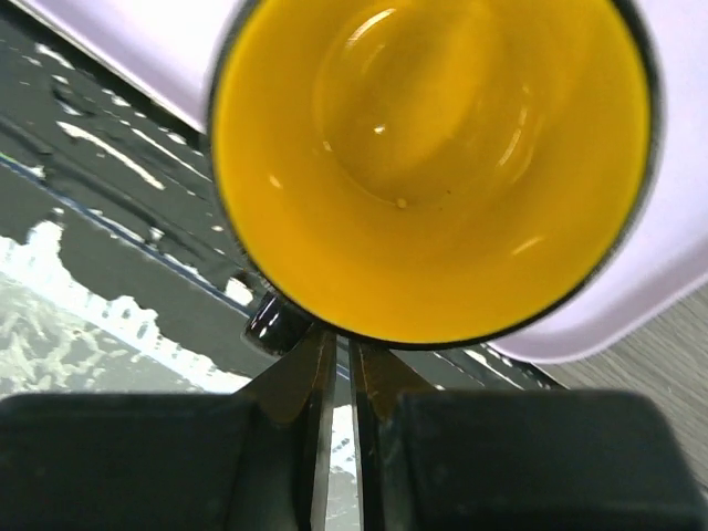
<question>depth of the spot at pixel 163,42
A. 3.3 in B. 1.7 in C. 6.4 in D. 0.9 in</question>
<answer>C.</answer>
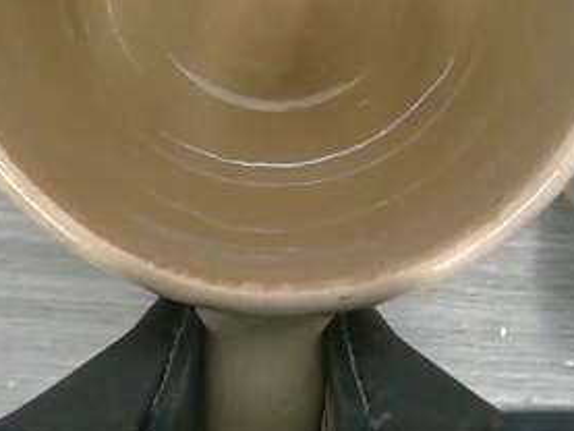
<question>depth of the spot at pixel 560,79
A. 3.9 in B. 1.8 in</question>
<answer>A.</answer>
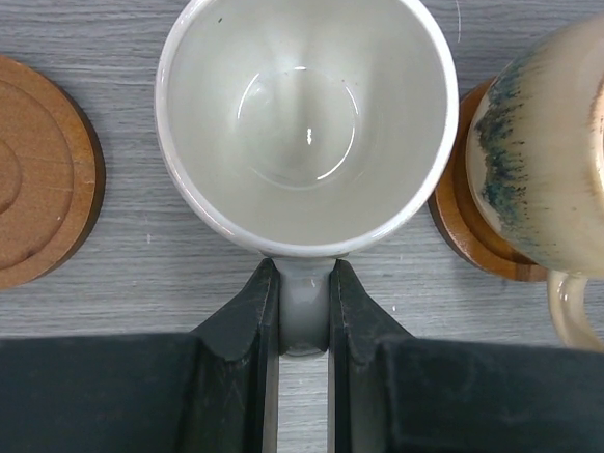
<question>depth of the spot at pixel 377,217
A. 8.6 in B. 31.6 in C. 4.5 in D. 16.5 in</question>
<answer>C.</answer>
